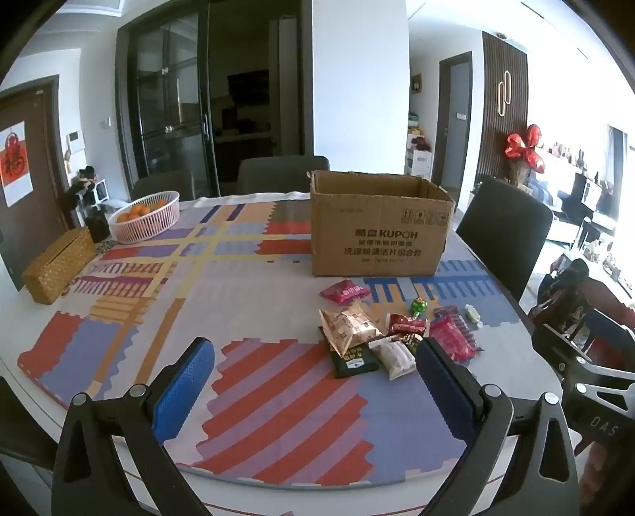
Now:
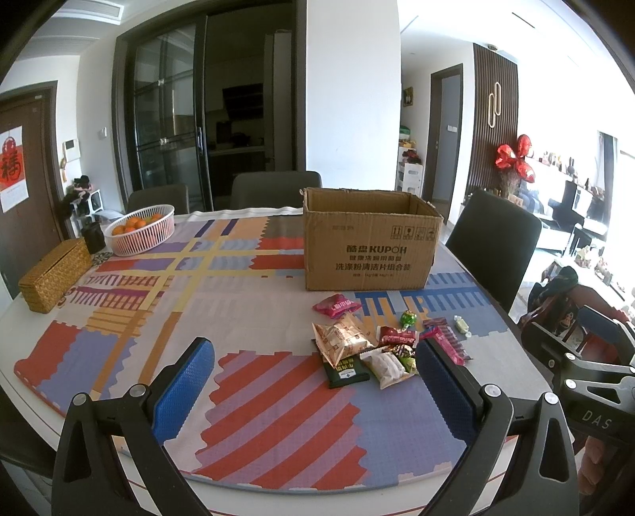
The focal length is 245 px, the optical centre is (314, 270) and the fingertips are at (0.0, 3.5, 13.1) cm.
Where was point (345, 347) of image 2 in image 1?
[353, 335]
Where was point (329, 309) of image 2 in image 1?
[337, 295]
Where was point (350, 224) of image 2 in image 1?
[359, 207]
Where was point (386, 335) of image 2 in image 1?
[396, 323]
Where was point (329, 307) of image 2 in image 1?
[337, 293]
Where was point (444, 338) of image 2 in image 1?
[455, 327]
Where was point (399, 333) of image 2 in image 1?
[409, 321]
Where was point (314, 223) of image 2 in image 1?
[321, 205]
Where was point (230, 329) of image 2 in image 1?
[234, 316]
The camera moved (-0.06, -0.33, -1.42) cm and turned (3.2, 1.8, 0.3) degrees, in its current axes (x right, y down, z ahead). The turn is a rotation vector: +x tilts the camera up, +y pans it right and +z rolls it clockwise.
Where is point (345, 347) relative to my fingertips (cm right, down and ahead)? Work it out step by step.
In image 1: (353, 335)
Lens distortion: small
Without the rotation = (353, 335) rotated by (-3.2, -1.8, -0.3) degrees = (346, 349)
Shift in y = 349 - 347 = 2 px, too small to triangulate
Depth by eye ~ 28.2 cm
Right of the camera ~ 3.7 cm
Down from the camera ~ 9.3 cm
From the fingertips = (right, down, depth) - fingertips = (3.7, 9.3, 28.2) - (0.0, 3.5, 13.1) = (3.7, 5.8, 15.1) cm
Is that point where the fingertips would close? no
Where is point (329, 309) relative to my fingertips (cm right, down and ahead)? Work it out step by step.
In image 1: (337, 295)
Lens distortion: small
Without the rotation = (337, 295) rotated by (-3.2, -1.8, -0.3) degrees = (330, 309)
Shift in x = 330 - 329 = 1 px, too small to triangulate
Depth by eye ~ 36.1 cm
Right of the camera = (x - centre x) * depth / focal length = (329 - 314) * 36.1 / 245 = 2.2 cm
Down from the camera = (y - centre y) * depth / focal length = (309 - 270) * 36.1 / 245 = 5.7 cm
From the fingertips = (right, down, depth) - fingertips = (2.2, 5.7, 36.1) - (0.0, 3.5, 13.1) = (2.2, 2.2, 23.0) cm
Is that point where the fingertips would close? no
